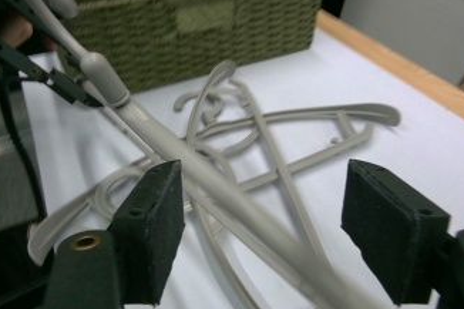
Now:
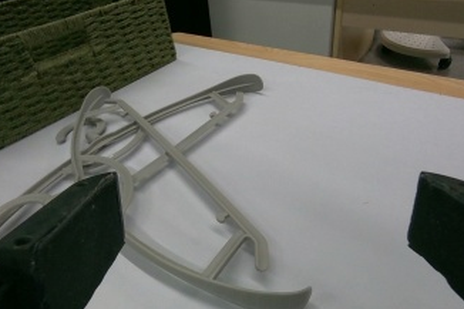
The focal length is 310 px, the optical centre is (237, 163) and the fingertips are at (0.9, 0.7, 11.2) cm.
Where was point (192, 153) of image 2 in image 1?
[301, 177]
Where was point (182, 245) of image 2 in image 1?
[268, 285]
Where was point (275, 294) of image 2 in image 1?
out of view
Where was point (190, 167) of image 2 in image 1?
[295, 194]
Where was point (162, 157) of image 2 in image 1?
[272, 173]
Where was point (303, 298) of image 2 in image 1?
out of view
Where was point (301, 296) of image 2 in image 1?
out of view
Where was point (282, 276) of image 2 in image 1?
out of view
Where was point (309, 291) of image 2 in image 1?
out of view
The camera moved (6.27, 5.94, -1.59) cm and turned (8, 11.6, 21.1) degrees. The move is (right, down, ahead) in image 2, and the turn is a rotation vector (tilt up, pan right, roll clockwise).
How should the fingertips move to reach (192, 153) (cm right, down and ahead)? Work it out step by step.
Same point in image 1: (301, 177)
Lens distortion: small
Corrected for the turn = (301, 177) rotated by (-8, -11.6, -21.1) degrees = (248, 207)
Shift in x = 248 − 192 = 56 px
Pixels from centre = 248 − 237 = 11 px
Depth = (focal length × move right − pixels from centre × move ahead) / shift = (310 × 6.27 − 11 × (-1.59)) / 56 = (1943.7 − (-17.49)) / 56 = 1961.19 / 56 = 35.0 cm
Right of the camera = (x − centre x) × depth / focal length = (192 − 237) × 35.0 / 310 = -5.1 cm
Down from the camera = (y − centre y) × depth / focal length = (153 − 163) × 35.0 / 310 = -1.1 cm
From the fingertips = (right, down, depth) − fingertips = (-5.1, -1.1, 35.0) − (0.9, 0.7, 11.2) = (-6.0, -1.8, 23.8) cm
Between the fingers? no
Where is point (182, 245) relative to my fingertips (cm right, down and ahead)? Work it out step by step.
Same point in image 1: (268, 285)
Lens distortion: small
Corrected for the turn = (268, 285) rotated by (-8, -11.6, -21.1) degrees = (259, 326)
Shift in y = 326 − 245 = 81 px
Pixels from centre = 326 − 163 = 163 px
Depth = (focal length × move down − pixels from centre × move ahead) / shift = (310 × 5.94 − 163 × (-1.59)) / 81 = (1841.4 − (-259.17)) / 81 = 2100.57 / 81 = 25.9 cm
Right of the camera = (x − centre x) × depth / focal length = (182 − 237) × 25.9 / 310 = -4.6 cm
Down from the camera = (y − centre y) × depth / focal length = (245 − 163) × 25.9 / 310 = 6.9 cm
From the fingertips = (right, down, depth) − fingertips = (-4.6, 6.9, 25.9) − (0.9, 0.7, 11.2) = (-5.5, 6.2, 14.7) cm
Between the fingers? no
